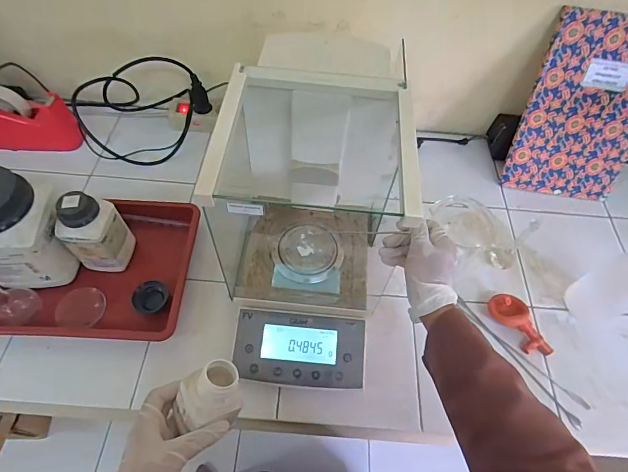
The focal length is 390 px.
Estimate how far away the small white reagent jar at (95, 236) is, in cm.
59.8
